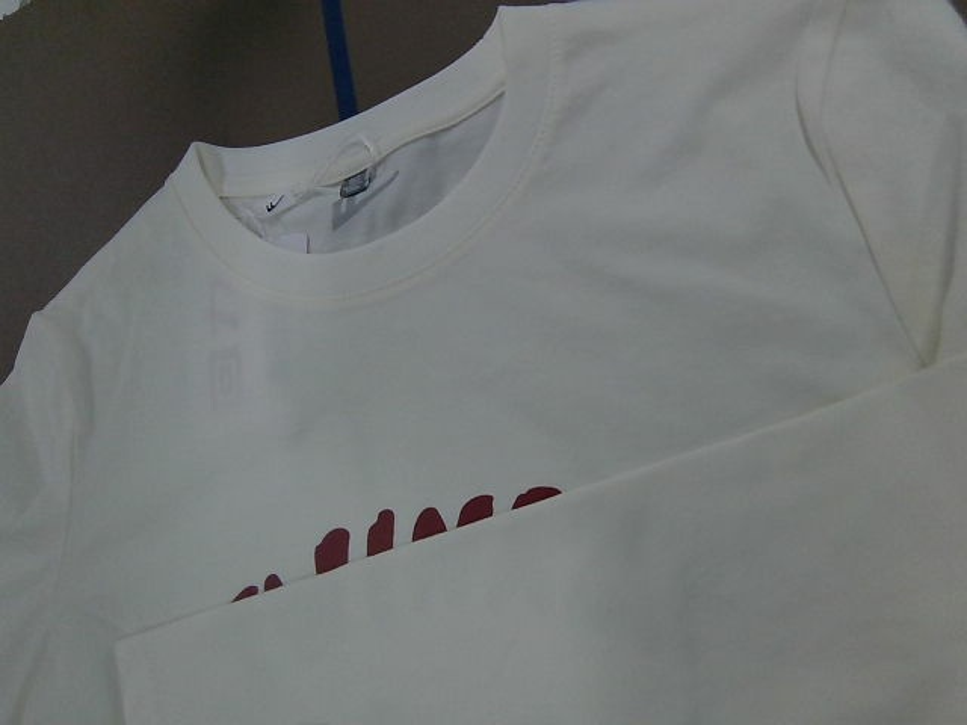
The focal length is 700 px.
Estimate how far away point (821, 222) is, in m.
0.245
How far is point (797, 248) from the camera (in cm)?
24.7
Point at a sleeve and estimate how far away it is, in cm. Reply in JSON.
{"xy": [35, 391], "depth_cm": 37.5}
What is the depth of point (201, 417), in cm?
33.1
